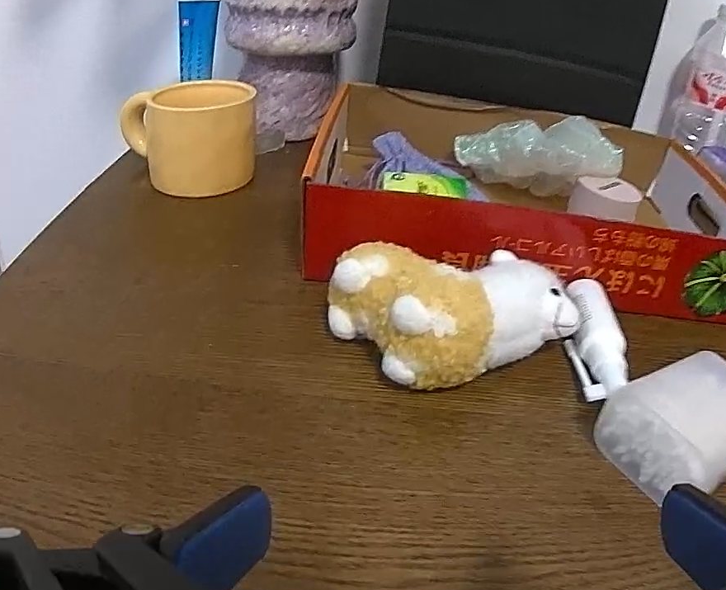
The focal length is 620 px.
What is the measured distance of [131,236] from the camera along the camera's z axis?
44.0 cm

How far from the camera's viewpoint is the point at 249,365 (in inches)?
13.01

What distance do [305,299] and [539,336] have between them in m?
0.15

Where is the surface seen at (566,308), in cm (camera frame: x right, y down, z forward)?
(11.2, 0.7, 32.7)

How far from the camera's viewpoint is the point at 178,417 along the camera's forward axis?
11.59 inches

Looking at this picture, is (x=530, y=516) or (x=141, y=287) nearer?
(x=530, y=516)

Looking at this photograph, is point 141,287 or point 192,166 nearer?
point 141,287

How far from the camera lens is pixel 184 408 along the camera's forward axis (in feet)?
0.98

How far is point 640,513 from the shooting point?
0.26 metres

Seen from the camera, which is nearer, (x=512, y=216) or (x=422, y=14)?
(x=512, y=216)

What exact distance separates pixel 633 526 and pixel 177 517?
20.6 cm

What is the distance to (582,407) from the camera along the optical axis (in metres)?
0.32

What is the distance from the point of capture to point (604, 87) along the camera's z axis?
20.99 inches

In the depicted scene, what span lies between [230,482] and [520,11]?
466mm

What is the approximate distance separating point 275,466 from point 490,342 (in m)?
0.12

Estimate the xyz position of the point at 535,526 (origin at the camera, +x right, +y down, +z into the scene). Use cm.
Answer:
(7.5, 10.3, 25.1)

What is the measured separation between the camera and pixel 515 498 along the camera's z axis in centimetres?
26.4
